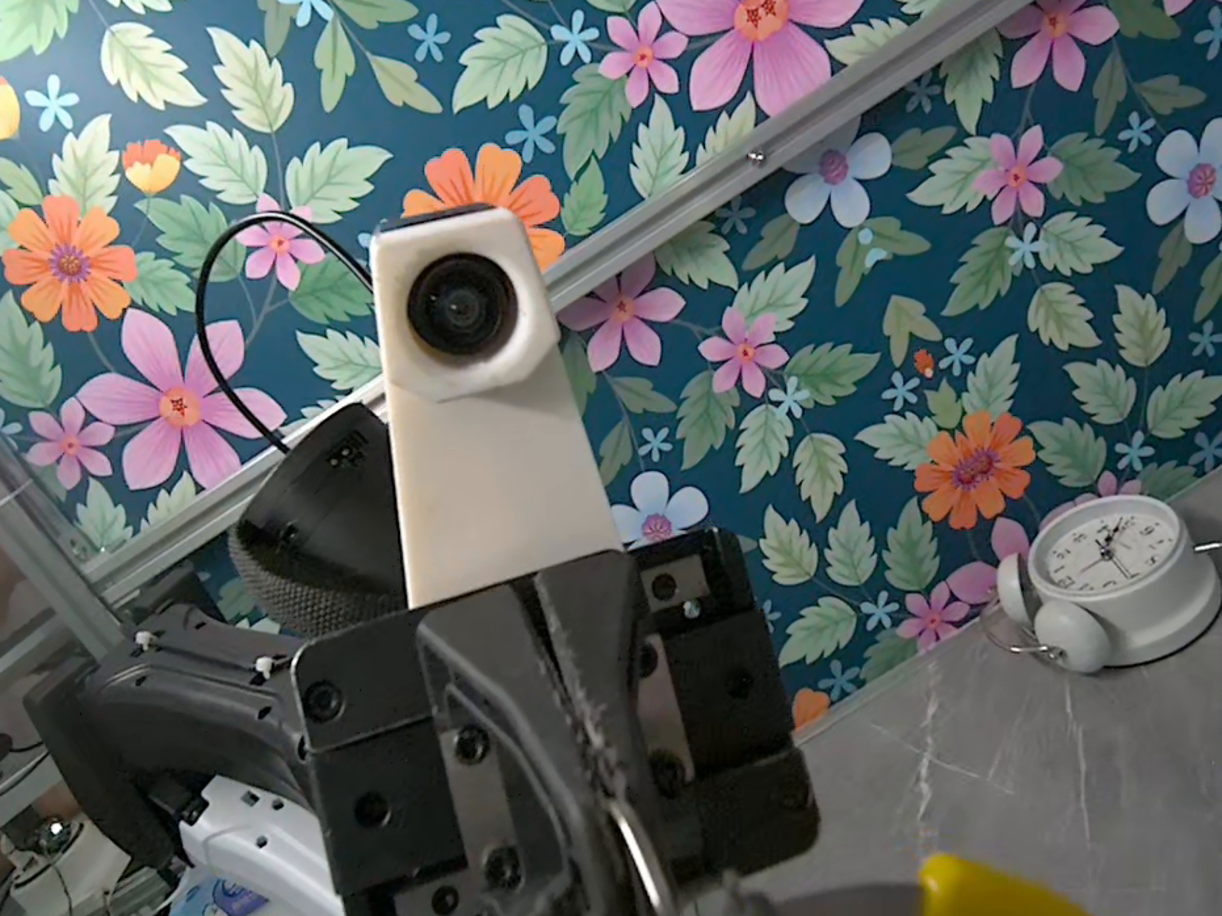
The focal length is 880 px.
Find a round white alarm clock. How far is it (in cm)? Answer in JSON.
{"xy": [1113, 588], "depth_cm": 58.2}
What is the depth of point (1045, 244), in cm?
71.2
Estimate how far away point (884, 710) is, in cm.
68.4
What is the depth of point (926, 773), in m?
0.61
